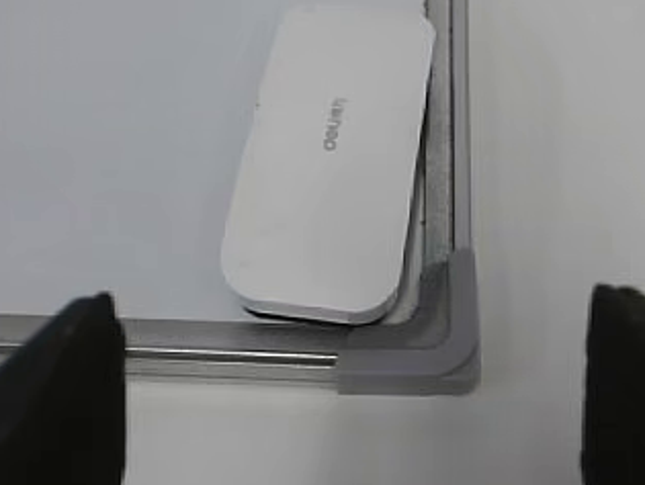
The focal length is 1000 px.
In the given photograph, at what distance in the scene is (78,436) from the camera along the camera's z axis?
0.10m

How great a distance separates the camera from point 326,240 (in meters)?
0.34

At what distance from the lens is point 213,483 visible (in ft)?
1.07

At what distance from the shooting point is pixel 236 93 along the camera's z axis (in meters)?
0.40

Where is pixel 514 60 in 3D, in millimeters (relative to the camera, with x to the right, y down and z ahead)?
(78, -74, 402)

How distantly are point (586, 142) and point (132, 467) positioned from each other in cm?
20.1

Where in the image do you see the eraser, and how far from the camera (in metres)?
(328,160), 0.361 metres

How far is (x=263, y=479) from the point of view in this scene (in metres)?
0.33

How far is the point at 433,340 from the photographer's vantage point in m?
0.33

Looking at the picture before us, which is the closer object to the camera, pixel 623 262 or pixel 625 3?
pixel 623 262

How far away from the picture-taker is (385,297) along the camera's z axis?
0.33m

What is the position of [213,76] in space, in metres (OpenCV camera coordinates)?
(-0.044, -0.067, 0.404)

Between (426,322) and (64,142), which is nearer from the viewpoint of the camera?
(426,322)

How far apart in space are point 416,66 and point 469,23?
0.05 meters

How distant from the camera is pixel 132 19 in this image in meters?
0.42

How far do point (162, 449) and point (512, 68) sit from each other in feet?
0.65

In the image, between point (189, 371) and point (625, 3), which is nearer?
point (189, 371)

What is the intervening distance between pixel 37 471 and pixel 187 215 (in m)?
0.28
